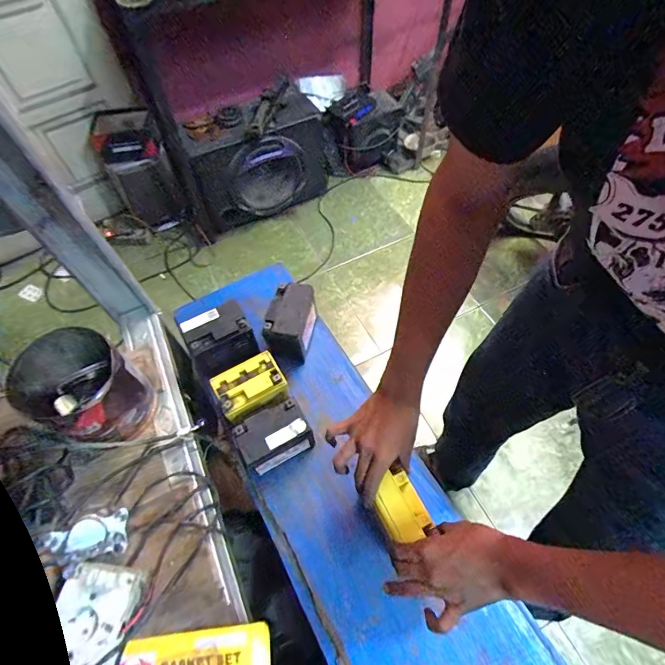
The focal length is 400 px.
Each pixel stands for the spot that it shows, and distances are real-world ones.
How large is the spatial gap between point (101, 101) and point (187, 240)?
534mm

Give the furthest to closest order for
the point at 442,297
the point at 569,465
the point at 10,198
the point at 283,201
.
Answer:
the point at 283,201 → the point at 569,465 → the point at 10,198 → the point at 442,297

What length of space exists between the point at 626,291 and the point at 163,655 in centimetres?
65.9

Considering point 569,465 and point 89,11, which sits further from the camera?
point 89,11

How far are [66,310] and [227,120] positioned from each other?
0.864m

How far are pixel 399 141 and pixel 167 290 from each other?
1.105 meters

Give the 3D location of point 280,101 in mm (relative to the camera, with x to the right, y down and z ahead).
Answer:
(-166, -742, 1277)

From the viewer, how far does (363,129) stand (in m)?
1.521

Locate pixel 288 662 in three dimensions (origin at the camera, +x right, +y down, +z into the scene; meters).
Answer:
(-0.082, 0.616, 0.743)

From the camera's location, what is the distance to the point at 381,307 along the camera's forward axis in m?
1.377

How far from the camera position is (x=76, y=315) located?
4.594 ft

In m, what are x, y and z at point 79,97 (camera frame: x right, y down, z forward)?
(-0.820, -0.761, 1.286)

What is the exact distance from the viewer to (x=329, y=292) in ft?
4.613

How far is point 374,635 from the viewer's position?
54.4 centimetres

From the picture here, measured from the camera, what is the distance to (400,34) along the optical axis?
1.681 meters

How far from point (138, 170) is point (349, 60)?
1.051 meters

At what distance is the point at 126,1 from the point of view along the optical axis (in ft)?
2.894

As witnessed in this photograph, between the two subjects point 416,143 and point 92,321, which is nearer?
point 92,321

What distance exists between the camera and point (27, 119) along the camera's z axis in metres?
1.257

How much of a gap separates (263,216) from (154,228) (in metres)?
0.423

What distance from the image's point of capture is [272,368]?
669 mm

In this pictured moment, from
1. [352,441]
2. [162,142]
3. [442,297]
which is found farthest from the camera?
[162,142]
